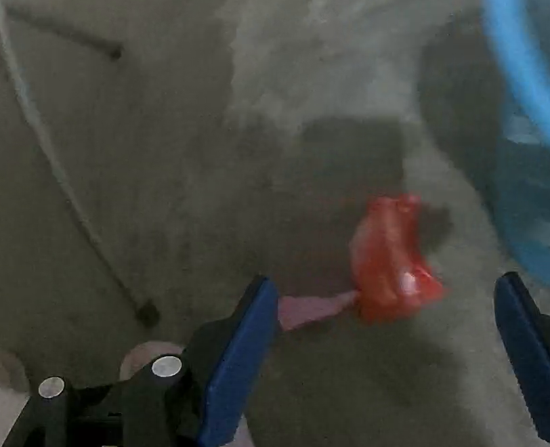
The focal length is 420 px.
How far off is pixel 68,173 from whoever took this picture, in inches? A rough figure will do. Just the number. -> 17
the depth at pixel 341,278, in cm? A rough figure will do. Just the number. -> 32
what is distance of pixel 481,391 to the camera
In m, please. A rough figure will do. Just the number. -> 0.27
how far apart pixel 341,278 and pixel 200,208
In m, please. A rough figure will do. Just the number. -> 0.14
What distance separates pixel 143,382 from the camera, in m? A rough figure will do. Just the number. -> 0.07
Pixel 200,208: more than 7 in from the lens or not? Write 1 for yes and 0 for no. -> 1
